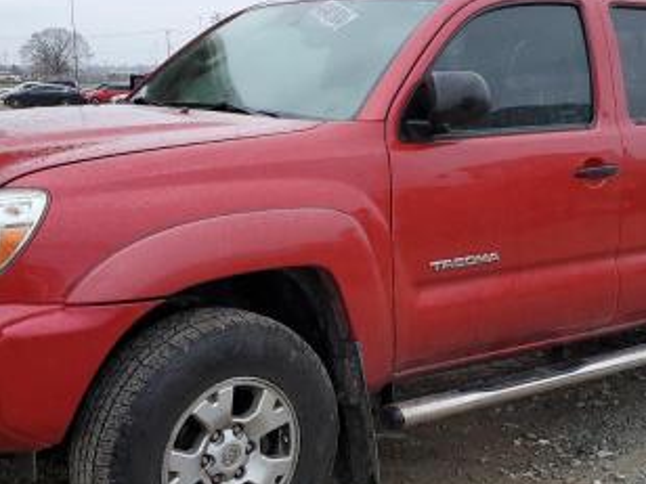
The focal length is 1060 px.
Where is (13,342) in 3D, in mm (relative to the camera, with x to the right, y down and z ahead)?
(-809, 264, 2776)

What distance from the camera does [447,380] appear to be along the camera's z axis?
5.02m

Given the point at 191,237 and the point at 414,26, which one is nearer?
the point at 191,237

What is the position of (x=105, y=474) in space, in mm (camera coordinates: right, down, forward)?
(-605, 649, 2930)

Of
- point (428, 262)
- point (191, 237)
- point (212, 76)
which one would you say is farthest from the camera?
point (212, 76)

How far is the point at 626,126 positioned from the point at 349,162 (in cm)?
142

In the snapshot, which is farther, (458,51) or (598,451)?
(598,451)

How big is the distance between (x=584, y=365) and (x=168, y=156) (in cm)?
197

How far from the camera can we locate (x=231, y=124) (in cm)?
351

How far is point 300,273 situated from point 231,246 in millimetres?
363

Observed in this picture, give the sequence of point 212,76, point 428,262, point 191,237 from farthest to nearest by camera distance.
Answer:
point 212,76 → point 428,262 → point 191,237

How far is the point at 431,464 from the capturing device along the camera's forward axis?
14.2ft

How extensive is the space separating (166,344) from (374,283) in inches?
29.7

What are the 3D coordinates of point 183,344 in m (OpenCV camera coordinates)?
(-0.40, 0.29, 3.03)

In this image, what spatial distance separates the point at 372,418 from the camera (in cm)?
357

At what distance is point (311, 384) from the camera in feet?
10.8

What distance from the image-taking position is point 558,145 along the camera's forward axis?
3.97 m

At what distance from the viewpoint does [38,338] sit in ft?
9.21

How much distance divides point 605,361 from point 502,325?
23.5 inches

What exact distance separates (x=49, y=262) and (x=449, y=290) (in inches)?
57.4

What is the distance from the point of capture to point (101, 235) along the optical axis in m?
2.89

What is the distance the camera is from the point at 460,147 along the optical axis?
144 inches
